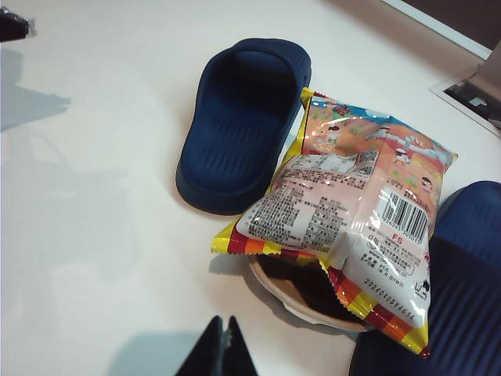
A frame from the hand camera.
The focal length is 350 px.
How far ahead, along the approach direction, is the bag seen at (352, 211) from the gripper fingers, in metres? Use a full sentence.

Counting only the direction the gripper points, the bag seen at (352, 211) is ahead of the jaw tips by 0.112 metres.

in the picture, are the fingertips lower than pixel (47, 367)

No.

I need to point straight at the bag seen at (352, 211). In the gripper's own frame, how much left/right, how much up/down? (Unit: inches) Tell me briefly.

You'd move 2.5 inches right and 1.6 inches down.

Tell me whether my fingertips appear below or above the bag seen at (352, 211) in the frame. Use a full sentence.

In the frame, the fingertips are below the bag seen at (352, 211).

